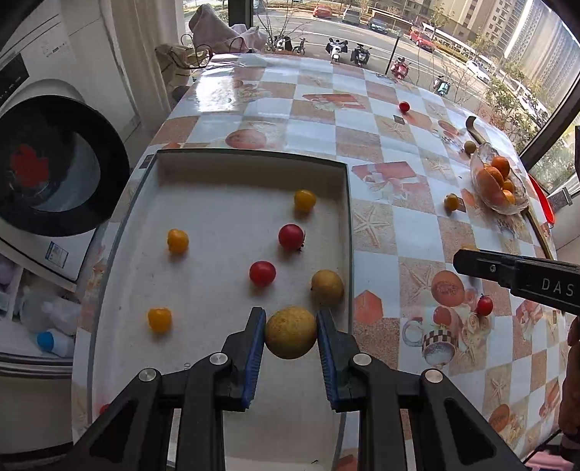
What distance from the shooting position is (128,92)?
89.4 centimetres

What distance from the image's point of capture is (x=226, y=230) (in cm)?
22.0

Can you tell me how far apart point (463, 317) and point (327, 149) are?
0.849 feet

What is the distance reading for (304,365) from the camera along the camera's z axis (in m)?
0.171

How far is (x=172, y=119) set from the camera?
306mm

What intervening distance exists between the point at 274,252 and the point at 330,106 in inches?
10.44

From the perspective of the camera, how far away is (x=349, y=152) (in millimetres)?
288

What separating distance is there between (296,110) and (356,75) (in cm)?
20.4

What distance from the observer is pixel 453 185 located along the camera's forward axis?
285 millimetres

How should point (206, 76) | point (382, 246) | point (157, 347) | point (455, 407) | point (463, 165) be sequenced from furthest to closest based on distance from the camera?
point (206, 76) > point (463, 165) > point (382, 246) > point (157, 347) > point (455, 407)

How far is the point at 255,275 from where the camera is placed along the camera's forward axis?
186 millimetres

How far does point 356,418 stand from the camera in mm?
153

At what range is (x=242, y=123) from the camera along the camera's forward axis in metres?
0.301

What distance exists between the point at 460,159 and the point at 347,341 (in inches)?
15.73

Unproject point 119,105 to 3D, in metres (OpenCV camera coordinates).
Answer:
(-0.892, -0.705, 0.868)

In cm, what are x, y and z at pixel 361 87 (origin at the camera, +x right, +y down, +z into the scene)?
(13.6, -28.8, 38.0)

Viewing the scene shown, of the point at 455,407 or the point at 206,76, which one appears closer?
the point at 455,407

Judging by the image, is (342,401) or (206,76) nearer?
(342,401)

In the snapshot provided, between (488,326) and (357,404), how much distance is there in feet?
0.852

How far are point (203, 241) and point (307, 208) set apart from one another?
10.3 centimetres

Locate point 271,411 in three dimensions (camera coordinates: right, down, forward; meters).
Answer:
(-0.015, 0.139, 0.151)

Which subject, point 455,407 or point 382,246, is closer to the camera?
point 455,407

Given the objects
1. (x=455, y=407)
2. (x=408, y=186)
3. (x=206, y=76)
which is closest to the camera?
(x=455, y=407)
